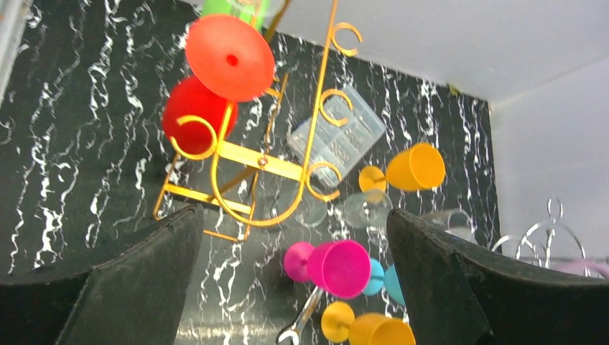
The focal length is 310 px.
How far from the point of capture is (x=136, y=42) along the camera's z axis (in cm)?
56.2

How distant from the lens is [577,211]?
2.341 ft

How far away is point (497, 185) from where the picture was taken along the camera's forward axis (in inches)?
34.45

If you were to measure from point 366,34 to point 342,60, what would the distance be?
78 mm

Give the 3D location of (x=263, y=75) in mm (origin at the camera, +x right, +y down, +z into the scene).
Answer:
(-30, -86, 267)

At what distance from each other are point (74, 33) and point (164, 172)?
0.28m

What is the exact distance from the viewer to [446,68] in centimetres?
80.3

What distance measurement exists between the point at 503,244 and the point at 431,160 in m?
0.47

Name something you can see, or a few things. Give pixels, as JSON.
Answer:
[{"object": "red glass", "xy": [228, 57]}, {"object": "rack", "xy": [287, 164]}, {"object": "pink glass", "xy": [345, 267]}]

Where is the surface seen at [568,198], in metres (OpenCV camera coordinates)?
(0.645, 0.055, 0.734)

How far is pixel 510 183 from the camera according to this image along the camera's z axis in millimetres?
866

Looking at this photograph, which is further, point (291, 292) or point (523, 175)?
point (523, 175)

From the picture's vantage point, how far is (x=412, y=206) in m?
0.74

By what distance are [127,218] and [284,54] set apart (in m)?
0.45

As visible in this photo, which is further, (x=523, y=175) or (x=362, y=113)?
(x=523, y=175)

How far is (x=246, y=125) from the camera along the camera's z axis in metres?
0.61

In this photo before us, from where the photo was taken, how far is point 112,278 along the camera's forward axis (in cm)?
7.8
